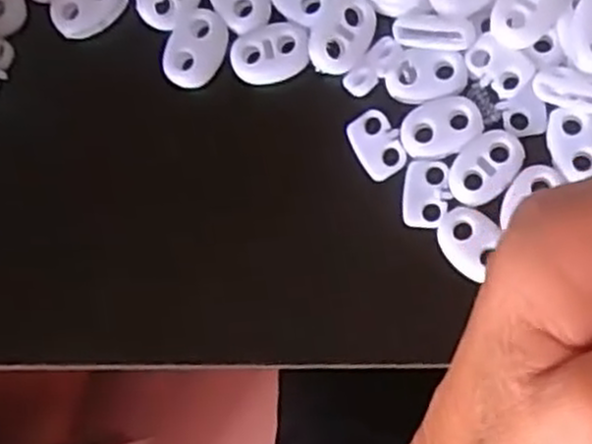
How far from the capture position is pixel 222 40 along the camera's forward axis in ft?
0.773

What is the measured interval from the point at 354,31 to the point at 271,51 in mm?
24

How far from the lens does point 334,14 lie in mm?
223

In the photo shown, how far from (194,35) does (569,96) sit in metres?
0.106

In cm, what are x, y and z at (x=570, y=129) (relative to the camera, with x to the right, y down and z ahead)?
(7.4, -2.5, 20.7)

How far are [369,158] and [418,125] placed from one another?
1.6 cm

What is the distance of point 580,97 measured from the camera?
20.3 cm

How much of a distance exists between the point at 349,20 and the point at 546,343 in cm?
12.5

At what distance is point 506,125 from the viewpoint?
211 millimetres

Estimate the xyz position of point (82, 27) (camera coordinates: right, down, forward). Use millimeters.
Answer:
(-59, -55, 247)

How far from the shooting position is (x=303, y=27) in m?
0.227

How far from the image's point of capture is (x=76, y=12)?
24.7cm

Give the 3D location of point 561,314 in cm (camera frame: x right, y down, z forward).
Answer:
(4.6, 1.6, 13.0)

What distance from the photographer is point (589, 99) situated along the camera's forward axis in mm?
203

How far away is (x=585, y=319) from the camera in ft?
0.423

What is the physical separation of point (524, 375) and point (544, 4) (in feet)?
0.376

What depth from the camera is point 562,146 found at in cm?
20.4
